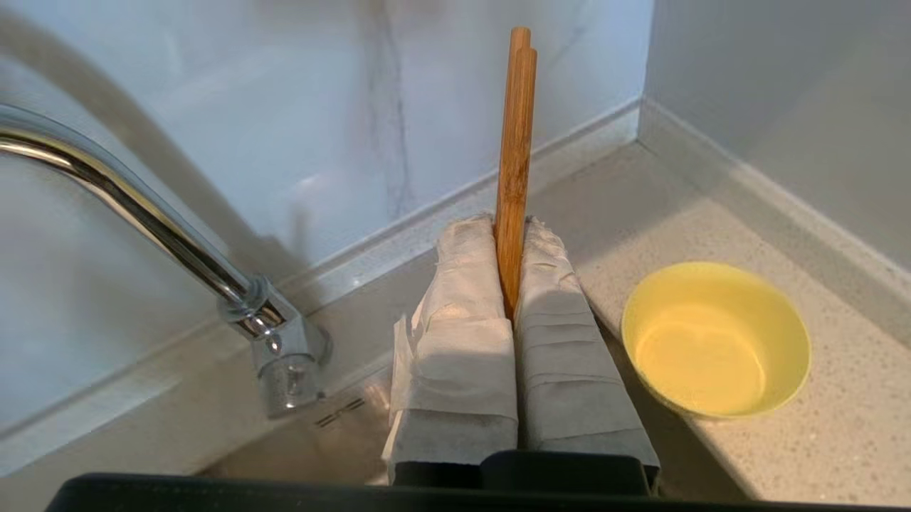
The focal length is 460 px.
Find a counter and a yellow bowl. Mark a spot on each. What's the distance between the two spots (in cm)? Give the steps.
Counter: pixel (818, 441), depth: about 31.5 cm
Yellow bowl: pixel (714, 340), depth: about 35.9 cm
Gap across the image: about 7.9 cm
Depth gap = 35.9 - 31.5 = 4.4 cm
Distance = sqrt(gap across the image^2 + depth gap^2) = sqrt(7.9^2 + 4.4^2) = 9.0 cm
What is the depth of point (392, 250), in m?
0.462
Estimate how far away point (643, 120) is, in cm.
50.2
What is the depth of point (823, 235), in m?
0.385
